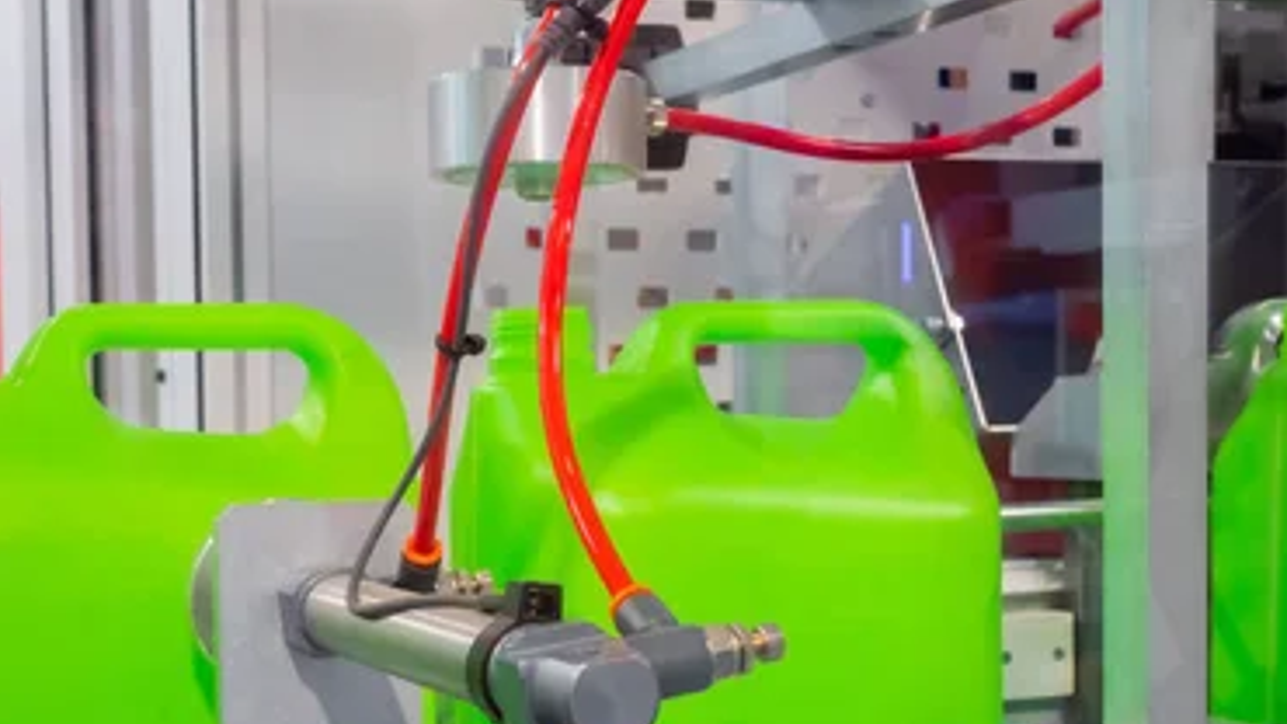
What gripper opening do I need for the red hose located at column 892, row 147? 7 mm
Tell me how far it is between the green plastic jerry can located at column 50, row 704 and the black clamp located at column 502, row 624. 255 mm
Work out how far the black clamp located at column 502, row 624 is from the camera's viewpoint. 771 mm
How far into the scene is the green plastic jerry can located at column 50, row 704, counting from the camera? 975 mm
